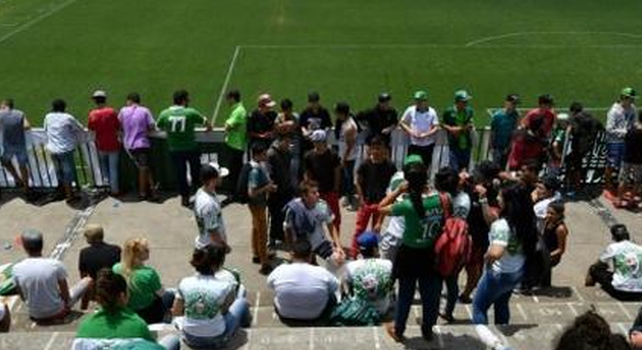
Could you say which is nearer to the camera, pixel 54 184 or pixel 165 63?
pixel 54 184

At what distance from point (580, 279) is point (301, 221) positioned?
12.1 feet

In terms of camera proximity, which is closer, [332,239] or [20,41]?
[332,239]

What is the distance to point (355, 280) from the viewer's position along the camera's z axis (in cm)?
624

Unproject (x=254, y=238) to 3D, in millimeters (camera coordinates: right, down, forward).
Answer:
(-867, 829, 8125)

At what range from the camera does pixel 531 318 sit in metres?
6.49

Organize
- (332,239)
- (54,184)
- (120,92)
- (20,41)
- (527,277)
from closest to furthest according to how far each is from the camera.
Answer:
(527,277)
(332,239)
(54,184)
(120,92)
(20,41)

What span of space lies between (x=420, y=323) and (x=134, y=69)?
573 inches

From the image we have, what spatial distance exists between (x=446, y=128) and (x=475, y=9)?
18.2 m

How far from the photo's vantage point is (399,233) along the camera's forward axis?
236 inches

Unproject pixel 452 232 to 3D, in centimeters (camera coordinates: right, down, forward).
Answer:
(112, 48, 524)

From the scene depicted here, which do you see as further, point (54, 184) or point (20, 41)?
point (20, 41)

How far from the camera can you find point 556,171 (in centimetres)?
1019

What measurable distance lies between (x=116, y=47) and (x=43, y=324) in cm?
1567

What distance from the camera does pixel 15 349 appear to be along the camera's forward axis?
5.48m

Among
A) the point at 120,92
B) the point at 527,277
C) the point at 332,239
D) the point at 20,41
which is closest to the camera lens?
the point at 527,277

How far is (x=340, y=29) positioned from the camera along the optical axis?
75.7ft

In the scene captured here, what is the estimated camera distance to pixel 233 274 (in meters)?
5.73

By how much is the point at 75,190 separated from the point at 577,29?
64.5 ft

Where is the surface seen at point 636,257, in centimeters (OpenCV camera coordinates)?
(338, 89, 661)

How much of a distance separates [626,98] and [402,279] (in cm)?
637

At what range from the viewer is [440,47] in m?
20.7

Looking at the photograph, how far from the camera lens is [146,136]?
385 inches
